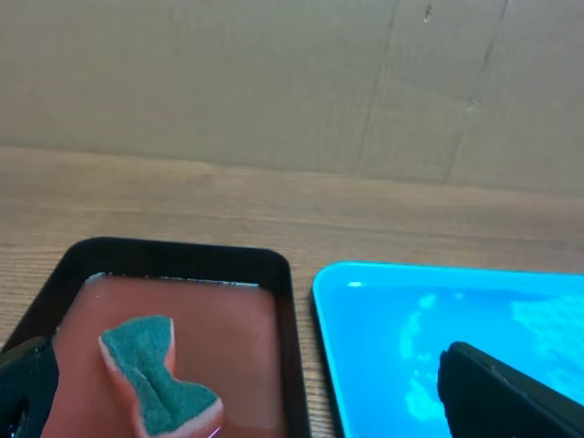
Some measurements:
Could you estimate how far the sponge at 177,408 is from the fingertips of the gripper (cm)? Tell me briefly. Measured from the fingertips, the sponge at 177,408 is 15.7cm away.
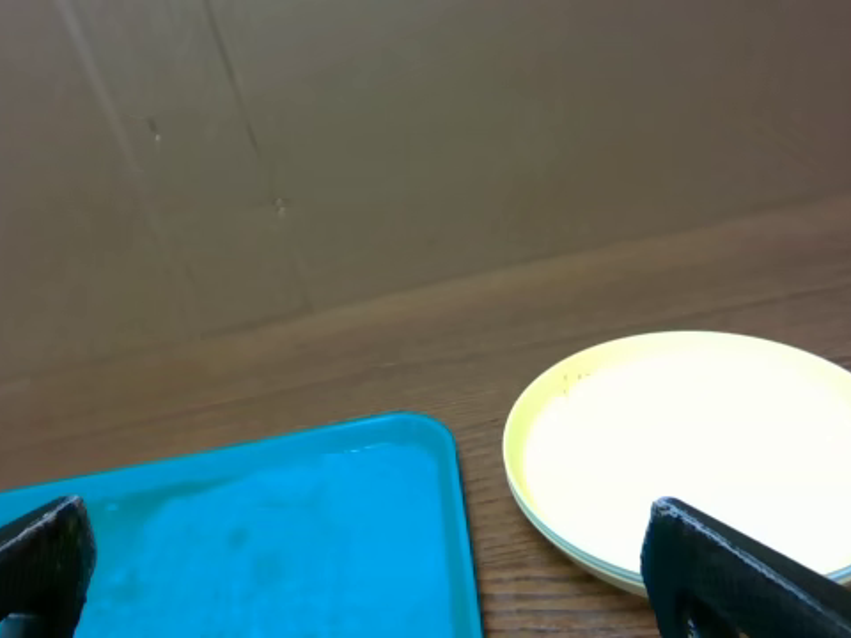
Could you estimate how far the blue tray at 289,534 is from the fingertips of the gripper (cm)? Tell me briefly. Measured from the fingertips, the blue tray at 289,534 is 27.6cm away.
